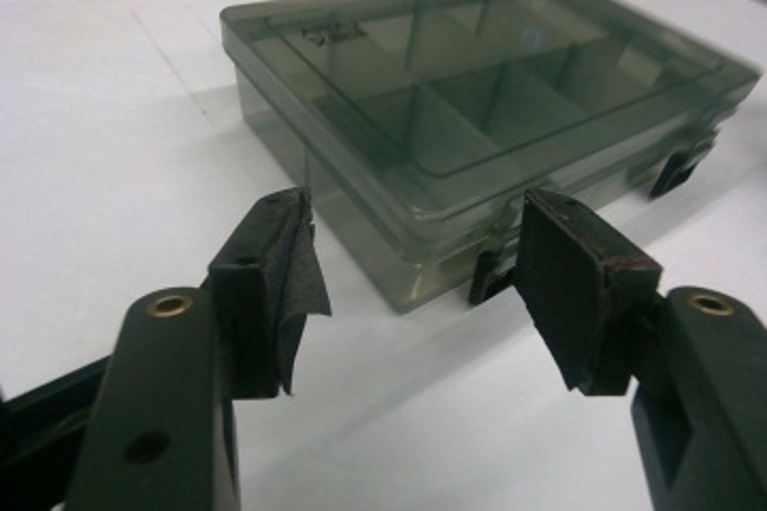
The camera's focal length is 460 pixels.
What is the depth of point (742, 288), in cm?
19.1
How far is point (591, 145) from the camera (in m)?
0.153
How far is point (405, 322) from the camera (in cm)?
15.6
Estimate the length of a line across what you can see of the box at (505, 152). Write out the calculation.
Real size ≈ 18.6 cm
Edge pixels: (280, 157), (708, 149)
Apparent size = √((708 − 280)² + (157 − 149)²) = 428 px
